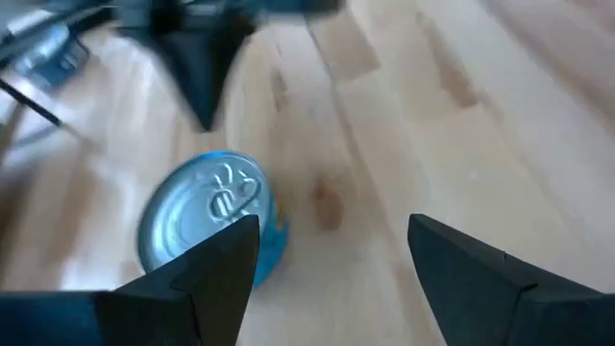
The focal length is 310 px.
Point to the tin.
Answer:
[212, 216]

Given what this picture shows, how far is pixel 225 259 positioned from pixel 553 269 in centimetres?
14.9

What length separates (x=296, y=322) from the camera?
16.2 cm

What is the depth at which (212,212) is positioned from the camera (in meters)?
0.17

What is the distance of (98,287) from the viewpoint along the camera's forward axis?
211 mm

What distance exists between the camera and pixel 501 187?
6.51 inches

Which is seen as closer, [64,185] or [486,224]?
[486,224]

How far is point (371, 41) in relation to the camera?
256 millimetres

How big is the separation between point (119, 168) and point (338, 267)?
0.21 meters

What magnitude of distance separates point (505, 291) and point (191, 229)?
0.498 feet

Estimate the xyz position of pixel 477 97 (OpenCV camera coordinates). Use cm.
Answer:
(10.8, -5.1, 19.9)

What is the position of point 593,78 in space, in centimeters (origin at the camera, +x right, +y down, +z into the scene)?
(16.7, -5.8, 18.1)

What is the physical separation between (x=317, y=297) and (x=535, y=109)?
0.548 feet

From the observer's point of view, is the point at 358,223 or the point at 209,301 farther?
the point at 358,223

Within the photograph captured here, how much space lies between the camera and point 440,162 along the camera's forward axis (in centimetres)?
18.3

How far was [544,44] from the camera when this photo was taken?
0.20 metres

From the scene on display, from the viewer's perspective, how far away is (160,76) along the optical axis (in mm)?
326

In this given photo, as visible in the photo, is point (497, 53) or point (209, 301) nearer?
point (209, 301)
